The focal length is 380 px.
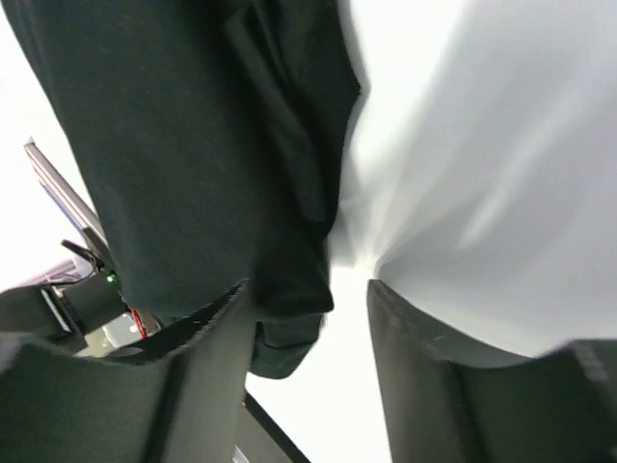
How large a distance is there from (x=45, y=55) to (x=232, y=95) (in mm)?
106

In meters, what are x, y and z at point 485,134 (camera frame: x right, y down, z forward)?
(0.043, -0.025, 0.093)

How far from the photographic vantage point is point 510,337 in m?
0.117

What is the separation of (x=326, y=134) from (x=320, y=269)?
2.30 inches

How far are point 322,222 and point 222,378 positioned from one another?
6.9 cm

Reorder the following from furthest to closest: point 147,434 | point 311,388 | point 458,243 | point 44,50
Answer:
point 311,388, point 44,50, point 458,243, point 147,434

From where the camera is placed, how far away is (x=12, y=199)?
0.658 metres

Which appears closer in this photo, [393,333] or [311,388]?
[393,333]

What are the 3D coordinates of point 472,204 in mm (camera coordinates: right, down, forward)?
(44, -8, 104)

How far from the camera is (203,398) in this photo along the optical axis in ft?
0.286

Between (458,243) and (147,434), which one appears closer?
(147,434)

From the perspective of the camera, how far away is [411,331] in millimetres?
90

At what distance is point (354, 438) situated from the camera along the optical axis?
23.9 cm

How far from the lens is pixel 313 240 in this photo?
0.514ft

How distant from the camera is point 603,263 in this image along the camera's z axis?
0.287 feet

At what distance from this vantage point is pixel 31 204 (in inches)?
26.77

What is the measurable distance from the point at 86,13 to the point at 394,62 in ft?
0.403

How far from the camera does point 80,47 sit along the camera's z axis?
0.153m

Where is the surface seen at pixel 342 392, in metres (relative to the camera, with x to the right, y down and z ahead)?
(0.017, 0.092, 0.219)

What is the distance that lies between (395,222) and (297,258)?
0.153 feet

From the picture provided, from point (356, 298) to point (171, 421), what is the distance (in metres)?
0.107

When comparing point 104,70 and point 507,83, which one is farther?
point 104,70

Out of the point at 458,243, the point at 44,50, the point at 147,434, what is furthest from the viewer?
the point at 44,50
